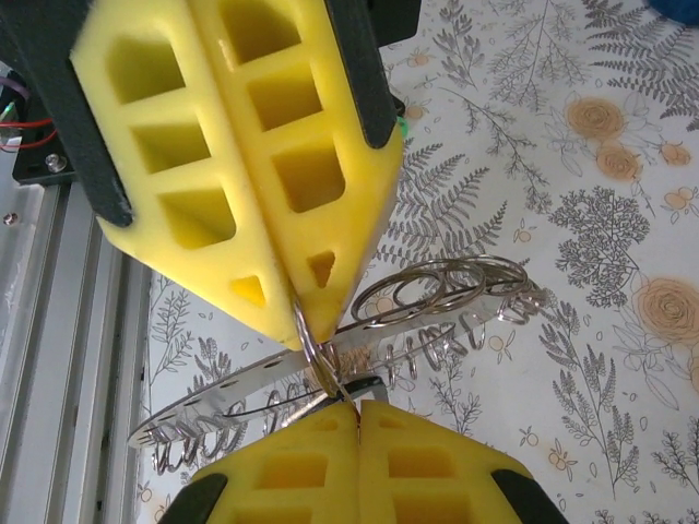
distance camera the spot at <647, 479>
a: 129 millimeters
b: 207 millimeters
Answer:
b: 207 millimeters
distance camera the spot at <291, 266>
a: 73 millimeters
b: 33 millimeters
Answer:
a: 73 millimeters
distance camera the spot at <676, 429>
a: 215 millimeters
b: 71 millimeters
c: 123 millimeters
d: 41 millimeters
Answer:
a: 215 millimeters
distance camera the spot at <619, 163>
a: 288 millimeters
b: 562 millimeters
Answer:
a: 288 millimeters
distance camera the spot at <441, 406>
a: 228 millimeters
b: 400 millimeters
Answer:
a: 228 millimeters
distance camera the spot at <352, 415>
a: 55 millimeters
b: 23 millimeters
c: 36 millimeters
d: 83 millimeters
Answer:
d: 83 millimeters
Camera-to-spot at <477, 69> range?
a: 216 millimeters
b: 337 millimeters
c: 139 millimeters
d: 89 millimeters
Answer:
b: 337 millimeters
